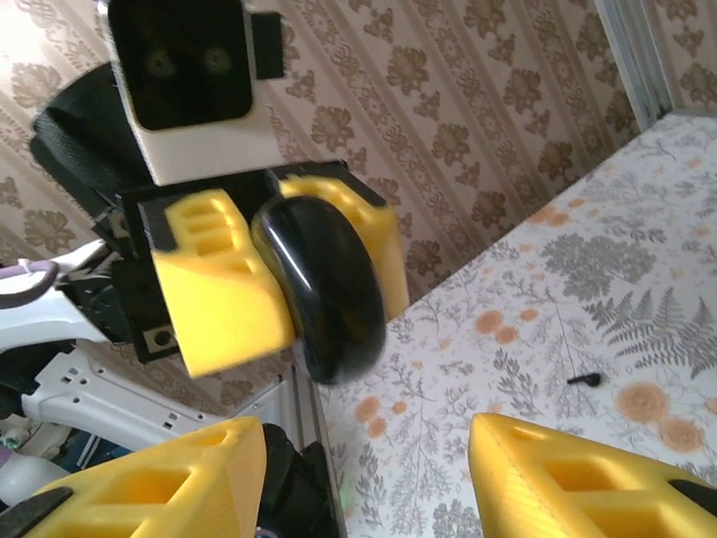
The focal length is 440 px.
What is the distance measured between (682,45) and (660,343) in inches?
19.44

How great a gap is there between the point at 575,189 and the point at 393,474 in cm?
50.4

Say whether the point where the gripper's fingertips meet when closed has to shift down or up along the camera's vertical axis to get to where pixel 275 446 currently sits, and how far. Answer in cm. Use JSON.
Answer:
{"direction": "down", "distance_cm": 15.4}

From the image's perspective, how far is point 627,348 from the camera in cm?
43.6

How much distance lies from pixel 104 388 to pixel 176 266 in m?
0.380

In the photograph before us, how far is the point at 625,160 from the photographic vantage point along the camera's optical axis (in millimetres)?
663

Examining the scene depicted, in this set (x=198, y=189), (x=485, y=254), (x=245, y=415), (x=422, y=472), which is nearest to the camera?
(x=198, y=189)

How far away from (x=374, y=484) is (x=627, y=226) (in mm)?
450

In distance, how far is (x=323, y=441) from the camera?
605 millimetres

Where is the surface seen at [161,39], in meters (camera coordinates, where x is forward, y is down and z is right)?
(0.132, -0.070, -0.061)

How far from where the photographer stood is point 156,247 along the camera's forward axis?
0.110m

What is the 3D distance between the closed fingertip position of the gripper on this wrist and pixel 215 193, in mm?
88

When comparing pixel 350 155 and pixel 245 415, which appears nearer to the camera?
pixel 350 155

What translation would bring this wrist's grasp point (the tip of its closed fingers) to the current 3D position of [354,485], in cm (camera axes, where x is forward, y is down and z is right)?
(42.1, 22.1, -1.0)

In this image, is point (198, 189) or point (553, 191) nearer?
point (198, 189)

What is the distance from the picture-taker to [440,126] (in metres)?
0.696

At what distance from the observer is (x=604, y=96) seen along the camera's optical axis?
2.401 ft

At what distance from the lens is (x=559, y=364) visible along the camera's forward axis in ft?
1.543

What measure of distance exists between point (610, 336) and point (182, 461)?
486 millimetres

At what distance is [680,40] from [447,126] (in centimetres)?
35.4

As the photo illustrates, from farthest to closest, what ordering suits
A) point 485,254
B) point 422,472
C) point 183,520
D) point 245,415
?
point 245,415 → point 485,254 → point 422,472 → point 183,520

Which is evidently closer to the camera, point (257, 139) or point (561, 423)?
point (257, 139)

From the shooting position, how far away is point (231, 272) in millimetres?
101

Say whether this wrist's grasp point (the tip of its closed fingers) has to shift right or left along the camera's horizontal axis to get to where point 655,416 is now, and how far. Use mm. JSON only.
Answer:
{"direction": "right", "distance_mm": 254}

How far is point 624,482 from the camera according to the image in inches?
2.53

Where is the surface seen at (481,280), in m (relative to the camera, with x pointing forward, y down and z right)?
(0.658, 0.018, 0.180)

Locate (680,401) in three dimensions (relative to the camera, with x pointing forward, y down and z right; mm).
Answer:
(371, 114, 274)
